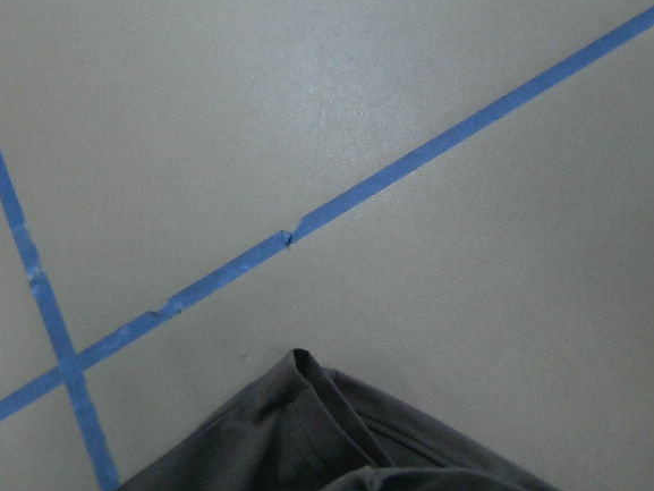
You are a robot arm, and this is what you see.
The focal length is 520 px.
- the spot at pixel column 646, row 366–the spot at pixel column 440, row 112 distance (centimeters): 15.7
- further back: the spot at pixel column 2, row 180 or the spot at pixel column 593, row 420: spot at pixel column 2, row 180
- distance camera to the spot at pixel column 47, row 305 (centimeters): 27.8
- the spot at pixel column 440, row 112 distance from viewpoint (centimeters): 28.4
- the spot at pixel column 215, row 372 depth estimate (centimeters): 25.1
